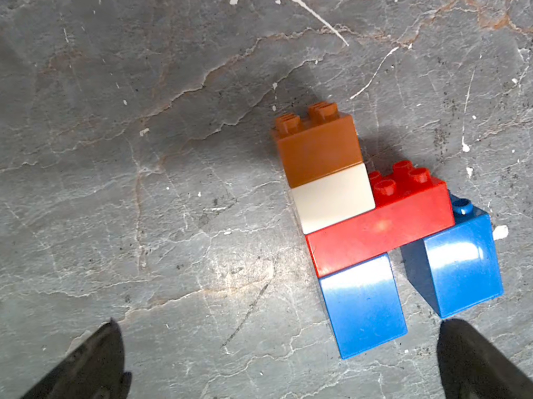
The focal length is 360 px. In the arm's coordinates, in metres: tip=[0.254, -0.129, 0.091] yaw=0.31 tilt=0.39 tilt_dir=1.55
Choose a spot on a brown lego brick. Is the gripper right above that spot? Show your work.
Brown lego brick: at (316, 142)
Spot straight below the gripper: (264, 242)
Gap right in the image ≈ 0.018 m
Gap up in the image ≈ 0.049 m
Image right, in the arm's axes = (cos(yaw), sin(yaw)) = (cos(0.31), sin(0.31)) = (0.952, 0.305)
Image up, in the arm's axes = (-sin(yaw), cos(yaw)) = (-0.305, 0.952)
Move = gap right * image right + gap up * image up = 0.018 * (0.952, 0.305) + 0.049 * (-0.305, 0.952) = (0.002, 0.052) m
Goal = tip + move = (0.254, -0.129) + (0.002, 0.052) = (0.256, -0.077) m
Distance to move = sqrt(0.002^2 + 0.052^2) = 0.052 m
Lined up (within 0.02 m)? 0.052 >= 0.02, so no
